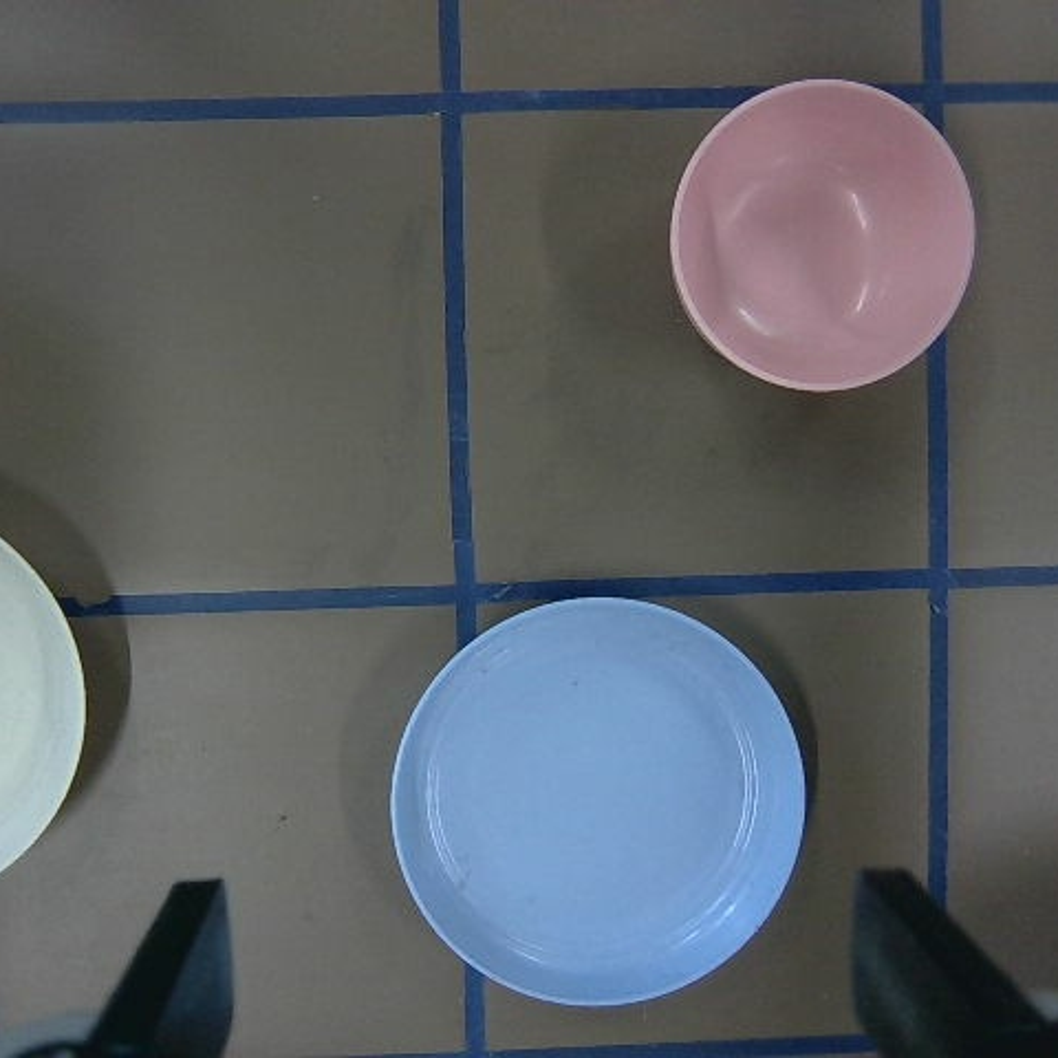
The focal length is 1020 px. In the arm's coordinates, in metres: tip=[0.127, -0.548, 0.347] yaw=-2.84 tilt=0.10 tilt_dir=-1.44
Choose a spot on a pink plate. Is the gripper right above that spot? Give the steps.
Pink plate: at (823, 208)
Going straight down, the gripper lands at: (475, 654)
Offset right in the picture ≈ 0.173 m
Offset up in the picture ≈ 0.214 m
Picture right, in the arm's axes = (cos(yaw), sin(yaw)) = (cos(-2.84), sin(-2.84)) = (-0.955, -0.297)
Picture up, in the arm's axes = (-sin(yaw), cos(yaw)) = (0.297, -0.955)
Move = offset right · picture right + offset up · picture up = 0.173 · (-0.955, -0.297) + 0.214 · (0.297, -0.955) = (-0.102, -0.256) m
New position = tip + move = (0.127, -0.548) + (-0.102, -0.256) = (0.025, -0.804) m
Length of the move = √((-0.102)² + (-0.256)²) = 0.276 m
Lined up (within 0.02 m)? 0.276 ≥ 0.02, so no
